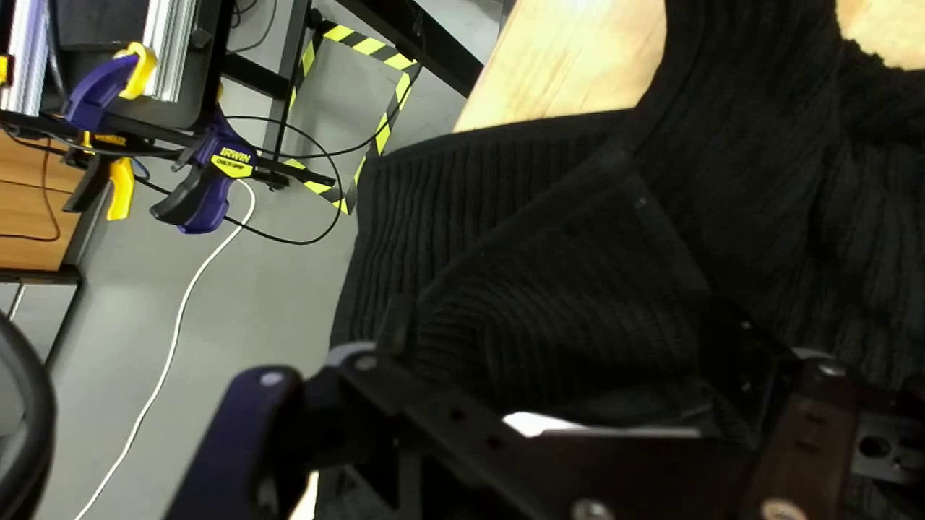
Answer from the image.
* **the purple clamp seen at (101,85) measured length:** 6.7 cm
* **more distant: the black ribbed cloth garment seen at (564,228) or the purple clamp seen at (101,85):** the purple clamp
